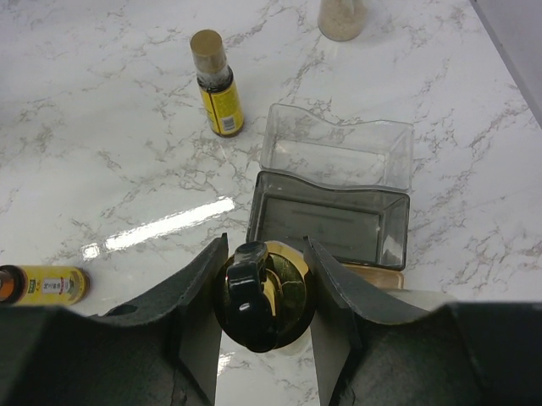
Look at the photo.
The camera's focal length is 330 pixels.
Q: Checking: how far is the point at <308, 386> from my camera right now? Use inches. Tell me briefly.
A: Roughly 14.1 inches.
Q: Range to the point at <447, 100>? Use inches. Tell me briefly.
A: About 17.3 inches from the camera.
Q: distance camera the point at <74, 342>
Use inches. Tell me briefly.
A: I'd estimate 1.5 inches.
Q: Distance of the point at <231, 368> from camera < 9 inches? Yes or no?
A: no
Q: Let me know the depth of the point at <310, 83>. Use inches. Tell me briefly.
A: About 17.6 inches from the camera.
